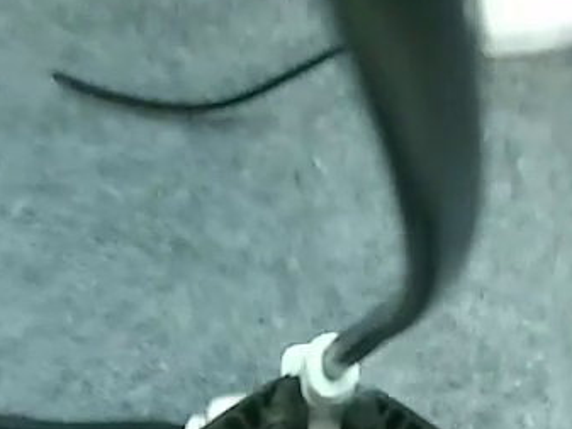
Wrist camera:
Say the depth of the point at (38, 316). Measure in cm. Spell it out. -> twenty-four centimetres
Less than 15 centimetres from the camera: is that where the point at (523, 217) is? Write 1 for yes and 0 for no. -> 0
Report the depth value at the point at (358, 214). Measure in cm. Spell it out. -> twenty-two centimetres
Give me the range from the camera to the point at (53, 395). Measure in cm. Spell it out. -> twenty-four centimetres
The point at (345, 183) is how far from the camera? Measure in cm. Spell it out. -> twenty-three centimetres
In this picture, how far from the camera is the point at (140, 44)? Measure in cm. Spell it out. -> twenty-five centimetres
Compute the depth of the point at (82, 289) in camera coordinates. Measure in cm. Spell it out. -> twenty-four centimetres
